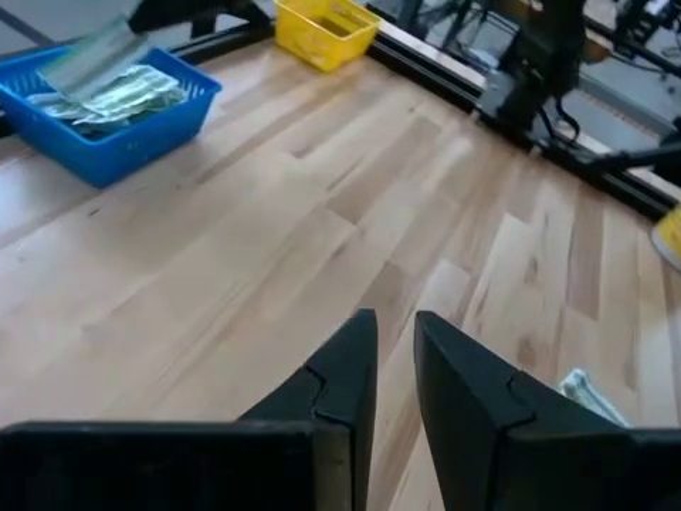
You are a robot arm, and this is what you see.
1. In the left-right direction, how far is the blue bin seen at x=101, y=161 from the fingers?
left 20.4 cm
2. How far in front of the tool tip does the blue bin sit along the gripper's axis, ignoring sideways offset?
25.5 cm
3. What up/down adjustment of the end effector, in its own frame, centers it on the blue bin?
up 0.7 cm
